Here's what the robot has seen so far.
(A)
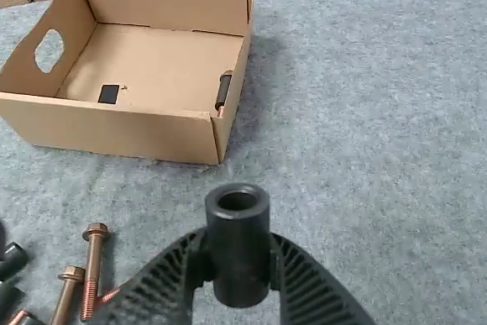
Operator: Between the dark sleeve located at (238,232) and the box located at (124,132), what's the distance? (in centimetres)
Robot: 23.4
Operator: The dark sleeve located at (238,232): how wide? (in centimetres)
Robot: 2.0
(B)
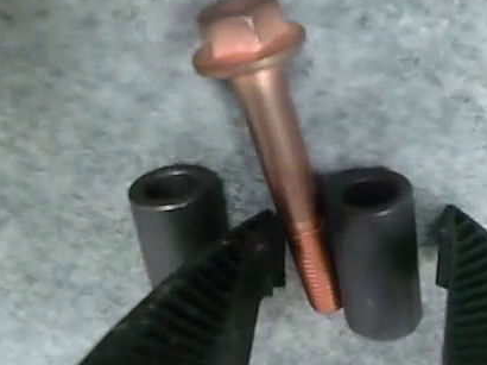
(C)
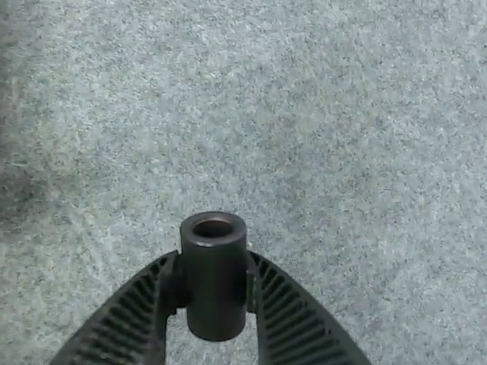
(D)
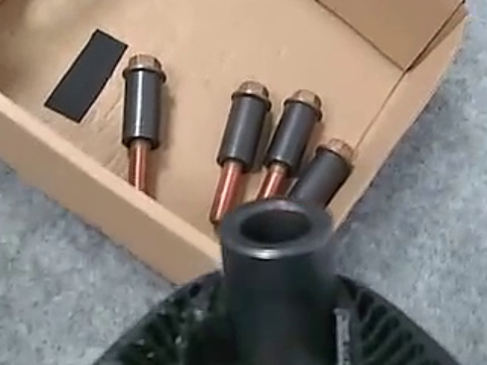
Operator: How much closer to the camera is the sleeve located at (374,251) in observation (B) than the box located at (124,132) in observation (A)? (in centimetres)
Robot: 20.3
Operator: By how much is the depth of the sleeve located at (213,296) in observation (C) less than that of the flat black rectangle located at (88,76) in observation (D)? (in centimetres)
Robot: 20.4
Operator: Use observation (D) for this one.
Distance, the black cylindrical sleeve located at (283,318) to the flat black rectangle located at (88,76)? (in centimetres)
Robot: 24.8
